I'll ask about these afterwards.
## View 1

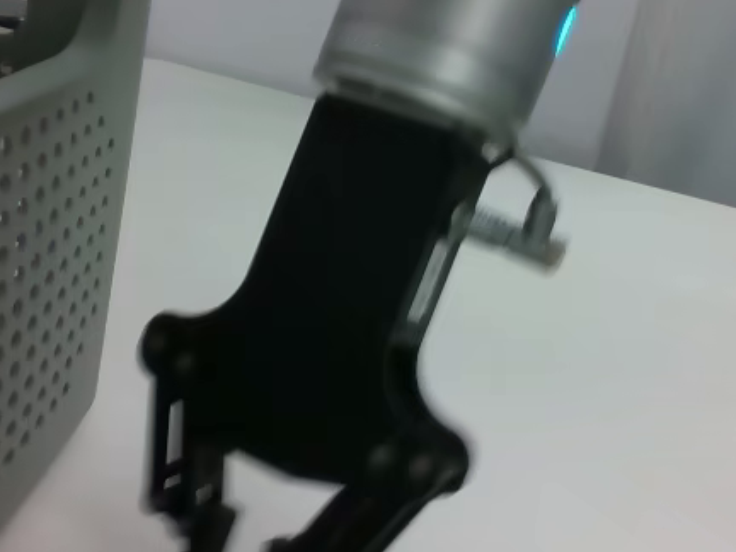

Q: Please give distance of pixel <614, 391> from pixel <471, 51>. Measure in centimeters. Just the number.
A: 30.3
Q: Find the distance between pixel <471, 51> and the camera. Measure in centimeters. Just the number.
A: 23.3
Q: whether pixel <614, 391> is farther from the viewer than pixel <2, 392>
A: yes
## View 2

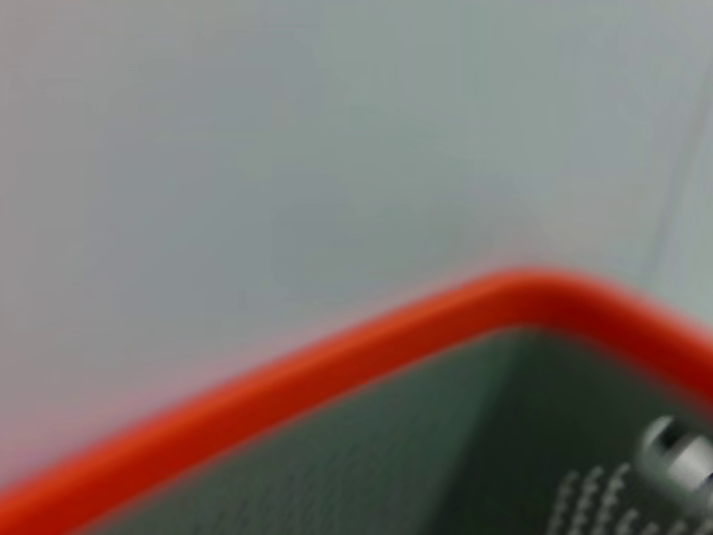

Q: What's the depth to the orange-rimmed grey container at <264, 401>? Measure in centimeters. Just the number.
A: 32.2
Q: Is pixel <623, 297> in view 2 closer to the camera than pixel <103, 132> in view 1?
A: no
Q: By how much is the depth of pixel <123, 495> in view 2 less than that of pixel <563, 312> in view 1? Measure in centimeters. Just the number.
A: 27.4
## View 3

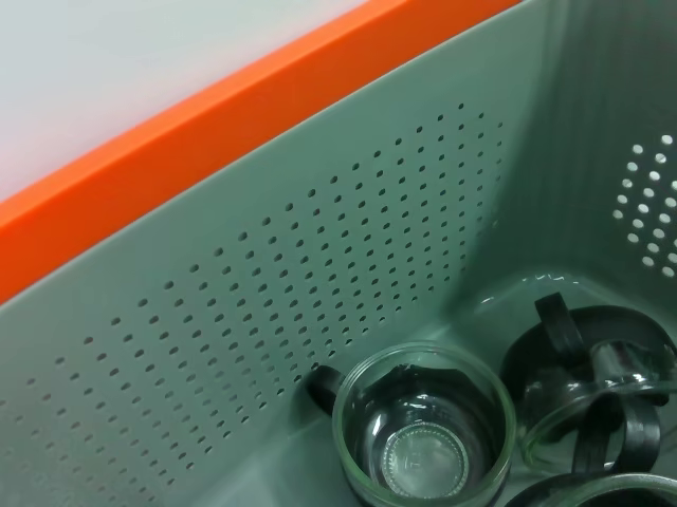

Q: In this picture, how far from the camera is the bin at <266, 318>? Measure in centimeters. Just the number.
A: 25.7
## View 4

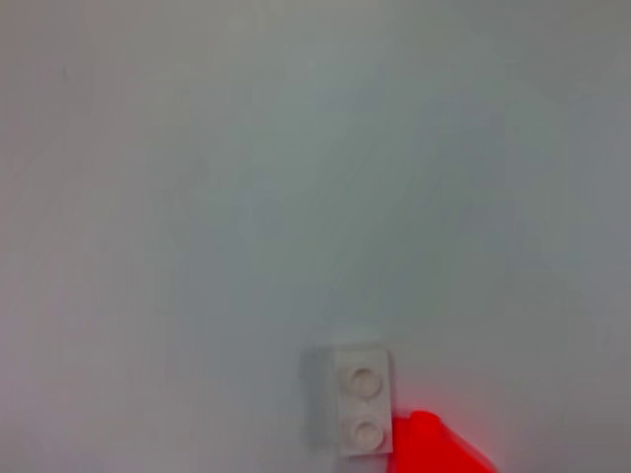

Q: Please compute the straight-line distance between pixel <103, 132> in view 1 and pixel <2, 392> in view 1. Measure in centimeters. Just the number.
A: 8.6
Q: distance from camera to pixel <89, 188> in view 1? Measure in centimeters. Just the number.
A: 32.4
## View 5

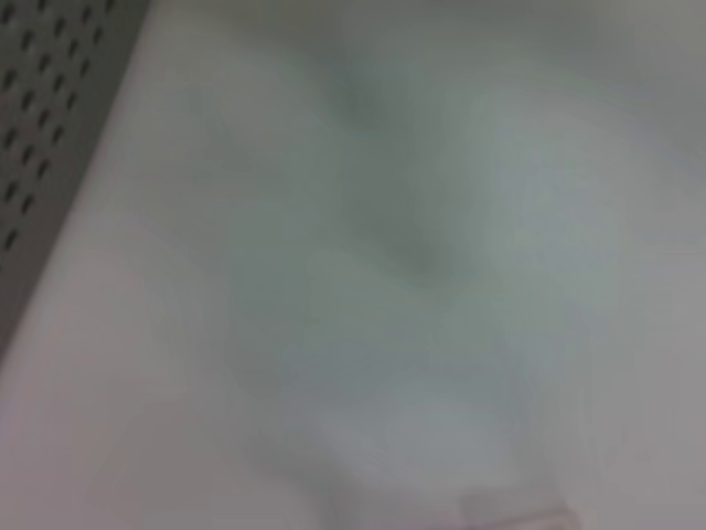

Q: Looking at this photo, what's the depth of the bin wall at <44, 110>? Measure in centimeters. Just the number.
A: 17.9
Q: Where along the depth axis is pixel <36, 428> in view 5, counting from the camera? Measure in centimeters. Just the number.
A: 20.2
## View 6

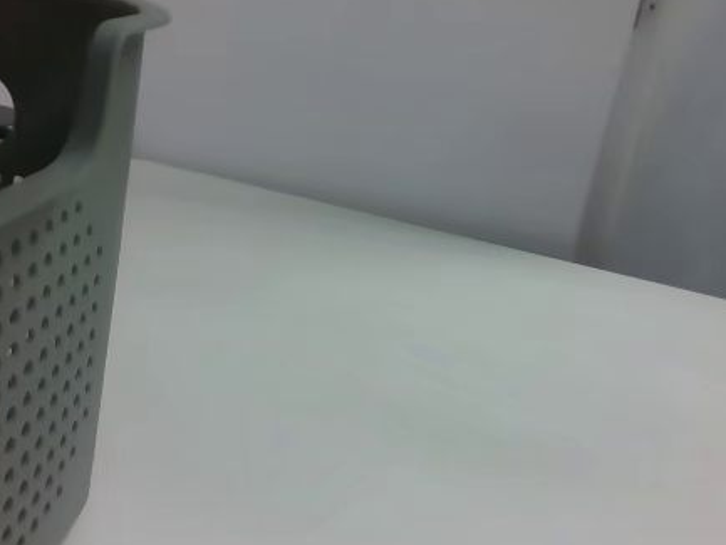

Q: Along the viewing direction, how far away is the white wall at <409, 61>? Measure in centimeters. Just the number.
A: 84.6
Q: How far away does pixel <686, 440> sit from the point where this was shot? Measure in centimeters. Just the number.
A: 55.9
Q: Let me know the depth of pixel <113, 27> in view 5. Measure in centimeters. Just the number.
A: 21.0
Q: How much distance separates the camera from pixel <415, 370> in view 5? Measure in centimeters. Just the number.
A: 21.3
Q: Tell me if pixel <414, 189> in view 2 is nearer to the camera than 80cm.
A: yes
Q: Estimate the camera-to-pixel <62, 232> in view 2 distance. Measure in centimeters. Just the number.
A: 25.6
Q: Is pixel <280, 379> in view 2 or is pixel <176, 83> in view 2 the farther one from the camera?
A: pixel <280, 379> in view 2
